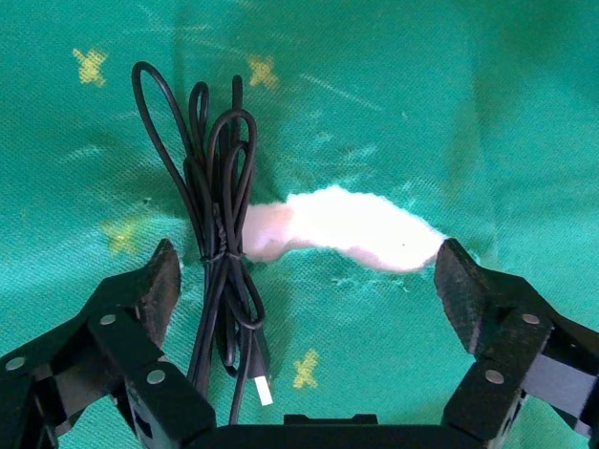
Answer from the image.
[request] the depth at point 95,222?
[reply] Approximately 15.6 cm.
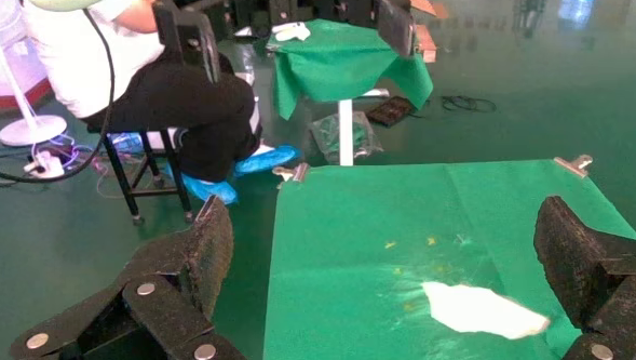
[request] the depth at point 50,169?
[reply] Approximately 208.4 cm.
